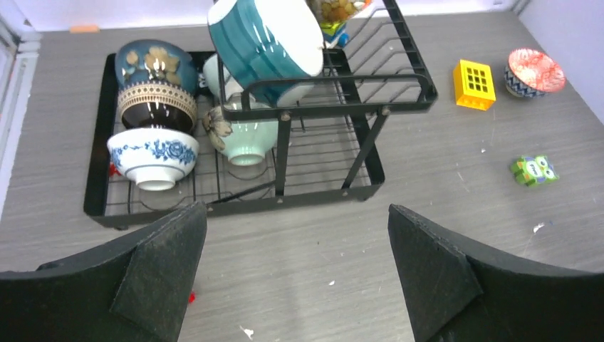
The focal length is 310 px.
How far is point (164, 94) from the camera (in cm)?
42.2
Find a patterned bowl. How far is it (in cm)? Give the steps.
Location: (533, 74)
Opposite edges: (504, 73), (563, 73)
Size in the image = 563 - 504 = 59 px
Physical size ≈ 12.1 cm
Distance = focal length · physical size / size in the image = 310 · 12.1 / 59 = 63.6 cm
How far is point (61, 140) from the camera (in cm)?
49.7
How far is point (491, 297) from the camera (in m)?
0.069
